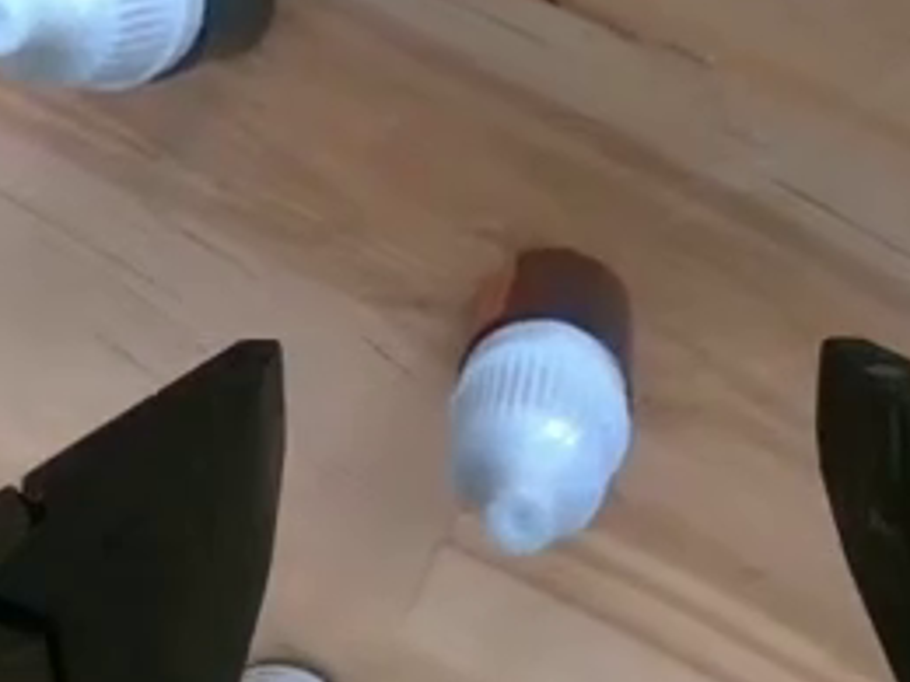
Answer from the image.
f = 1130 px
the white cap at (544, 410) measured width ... 0.016 metres
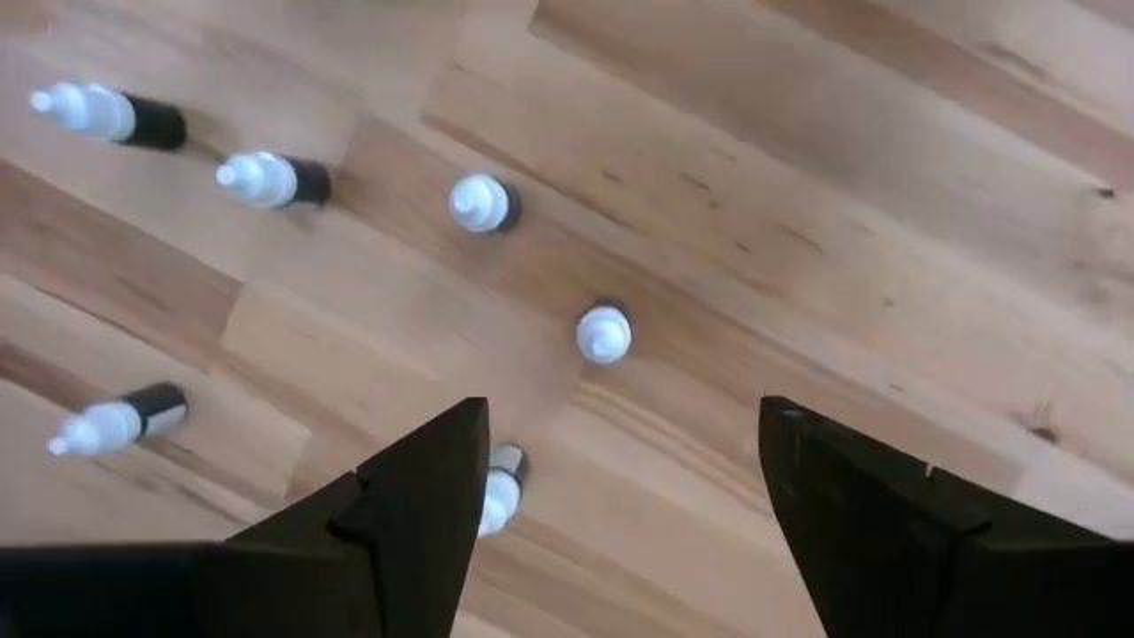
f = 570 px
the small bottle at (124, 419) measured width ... 0.018 metres
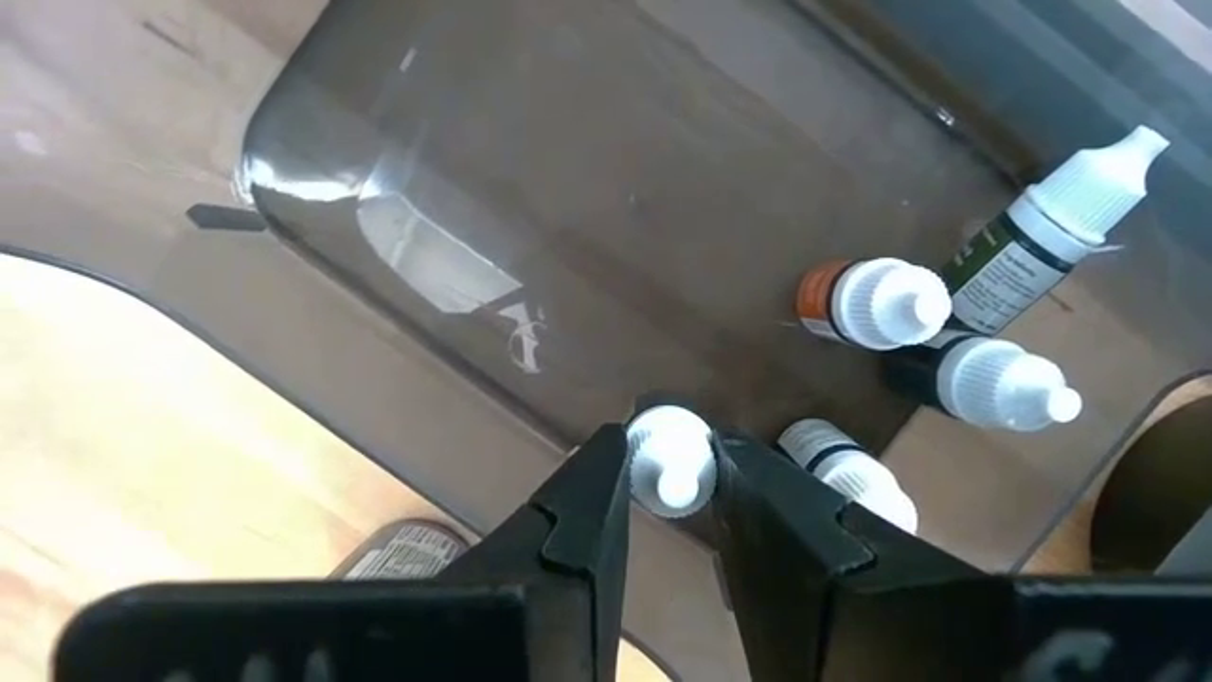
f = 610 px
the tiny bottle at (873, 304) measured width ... 0.017 metres
